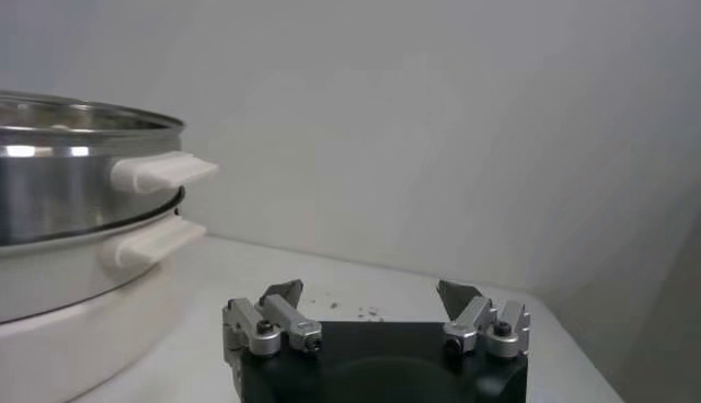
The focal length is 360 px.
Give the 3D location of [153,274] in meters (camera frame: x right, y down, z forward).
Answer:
(-0.192, 0.068, 0.341)

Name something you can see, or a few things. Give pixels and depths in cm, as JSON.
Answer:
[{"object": "steamer", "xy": [65, 164], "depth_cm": 23.4}]

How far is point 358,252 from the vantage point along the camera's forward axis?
631 millimetres

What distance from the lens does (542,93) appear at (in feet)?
1.742

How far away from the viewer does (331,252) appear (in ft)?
2.089

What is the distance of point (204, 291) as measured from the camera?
18.89 inches

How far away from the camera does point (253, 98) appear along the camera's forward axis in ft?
1.932

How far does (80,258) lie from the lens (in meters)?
0.259

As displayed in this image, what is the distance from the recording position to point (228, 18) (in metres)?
0.564

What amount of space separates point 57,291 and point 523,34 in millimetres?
608

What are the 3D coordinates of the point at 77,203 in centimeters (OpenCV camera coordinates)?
(-19.1, 0.0, 24.5)

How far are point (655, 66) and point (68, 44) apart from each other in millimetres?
918

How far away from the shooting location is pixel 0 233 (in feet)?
0.720

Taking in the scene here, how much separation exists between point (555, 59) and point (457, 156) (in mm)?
193

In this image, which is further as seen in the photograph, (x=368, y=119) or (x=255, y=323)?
(x=368, y=119)

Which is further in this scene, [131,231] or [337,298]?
[337,298]

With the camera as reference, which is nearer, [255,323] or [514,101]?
[255,323]

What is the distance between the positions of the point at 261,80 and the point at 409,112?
9.62 inches
